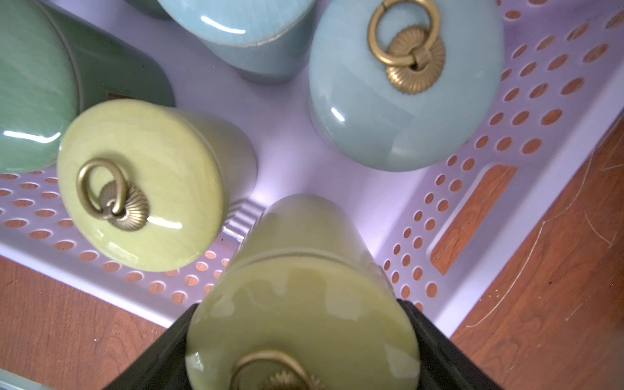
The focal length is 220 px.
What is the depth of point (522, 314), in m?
0.210
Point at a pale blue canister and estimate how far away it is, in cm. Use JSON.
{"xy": [397, 114], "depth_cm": 8.6}
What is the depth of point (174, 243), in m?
0.100
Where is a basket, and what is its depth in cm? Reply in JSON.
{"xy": [557, 106], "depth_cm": 11.0}
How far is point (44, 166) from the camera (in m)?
0.098
